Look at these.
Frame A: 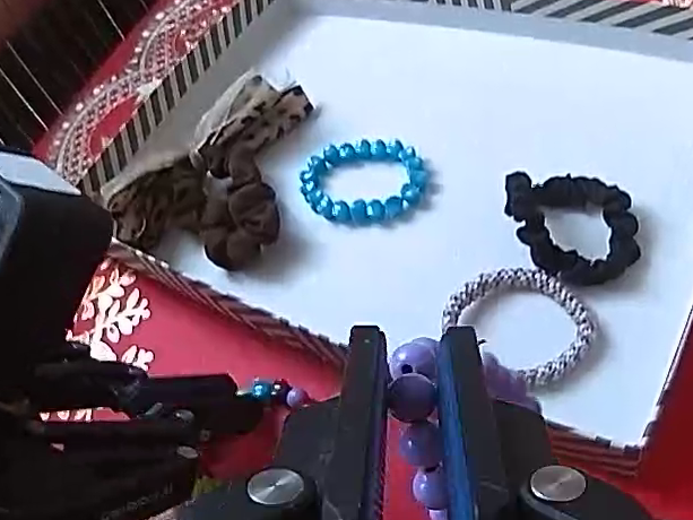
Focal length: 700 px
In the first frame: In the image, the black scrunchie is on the right.
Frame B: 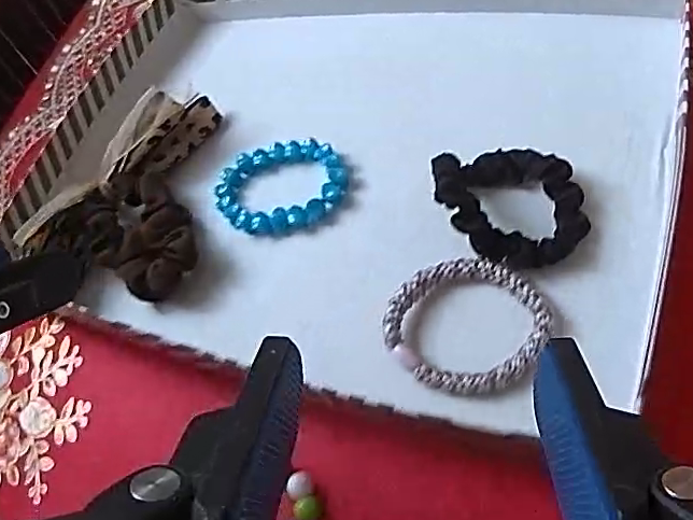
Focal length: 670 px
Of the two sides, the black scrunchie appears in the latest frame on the right.
